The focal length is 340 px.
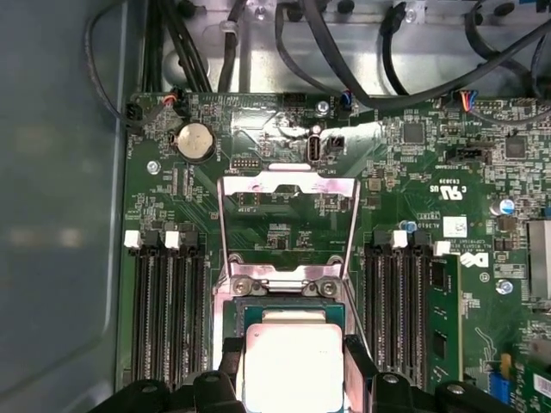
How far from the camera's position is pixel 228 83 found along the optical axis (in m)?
0.21

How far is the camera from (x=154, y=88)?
0.686ft

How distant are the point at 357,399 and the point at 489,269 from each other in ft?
0.38

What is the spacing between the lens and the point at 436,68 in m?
0.21

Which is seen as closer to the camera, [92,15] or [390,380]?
[390,380]

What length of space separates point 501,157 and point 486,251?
0.05 metres

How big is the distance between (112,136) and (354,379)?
0.16m

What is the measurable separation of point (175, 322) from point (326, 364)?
0.277ft

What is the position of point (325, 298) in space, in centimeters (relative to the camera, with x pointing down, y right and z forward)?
(4.6, 2.7, 17.9)

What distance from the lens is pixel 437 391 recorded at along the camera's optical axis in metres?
0.10

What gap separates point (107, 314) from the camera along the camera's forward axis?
0.18 meters

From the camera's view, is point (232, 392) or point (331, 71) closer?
point (232, 392)

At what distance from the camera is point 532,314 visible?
0.18 metres

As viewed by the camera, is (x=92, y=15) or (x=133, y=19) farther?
(x=133, y=19)

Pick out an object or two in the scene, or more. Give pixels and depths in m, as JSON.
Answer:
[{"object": "cpu", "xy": [293, 366], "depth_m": 0.147}, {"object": "cover", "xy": [287, 182], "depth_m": 0.146}, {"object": "round coin battery", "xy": [196, 141], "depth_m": 0.187}]

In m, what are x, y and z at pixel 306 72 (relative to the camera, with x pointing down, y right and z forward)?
(-0.085, 0.020, 0.210)

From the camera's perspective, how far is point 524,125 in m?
0.19

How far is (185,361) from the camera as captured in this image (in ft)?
0.60
